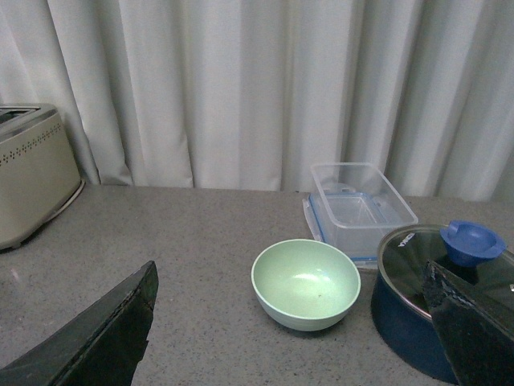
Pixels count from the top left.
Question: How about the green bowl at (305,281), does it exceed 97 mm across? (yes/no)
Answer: yes

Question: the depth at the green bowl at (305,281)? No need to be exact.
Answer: Approximately 44 cm.

